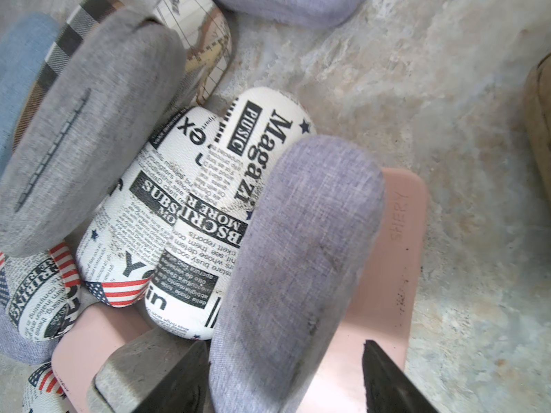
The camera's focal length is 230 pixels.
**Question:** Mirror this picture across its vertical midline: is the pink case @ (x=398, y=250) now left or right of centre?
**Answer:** left

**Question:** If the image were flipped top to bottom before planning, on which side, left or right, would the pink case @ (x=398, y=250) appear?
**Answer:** right

